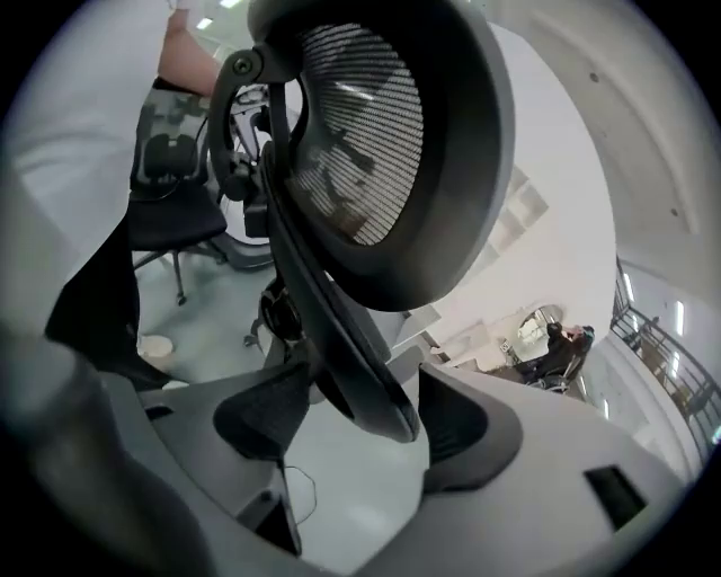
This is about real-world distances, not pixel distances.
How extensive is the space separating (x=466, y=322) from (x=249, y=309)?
1993 millimetres

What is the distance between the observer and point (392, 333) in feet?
5.505

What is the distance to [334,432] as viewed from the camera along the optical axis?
0.760 metres

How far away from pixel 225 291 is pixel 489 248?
208.5 centimetres

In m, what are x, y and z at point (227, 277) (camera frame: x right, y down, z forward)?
(-0.878, -0.049, 0.949)

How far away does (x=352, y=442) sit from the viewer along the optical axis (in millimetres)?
764

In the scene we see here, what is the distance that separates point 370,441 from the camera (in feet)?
2.689

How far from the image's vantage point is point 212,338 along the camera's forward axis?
69.5 cm

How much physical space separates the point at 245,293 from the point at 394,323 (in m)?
1.432

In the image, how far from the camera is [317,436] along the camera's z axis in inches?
27.46

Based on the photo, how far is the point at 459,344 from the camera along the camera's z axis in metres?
1.653

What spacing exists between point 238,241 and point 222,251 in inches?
6.43

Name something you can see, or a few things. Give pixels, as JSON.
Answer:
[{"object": "backrest", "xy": [383, 148]}]

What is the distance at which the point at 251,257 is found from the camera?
3.302 ft

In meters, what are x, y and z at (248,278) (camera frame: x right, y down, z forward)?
(-0.776, -0.043, 1.051)
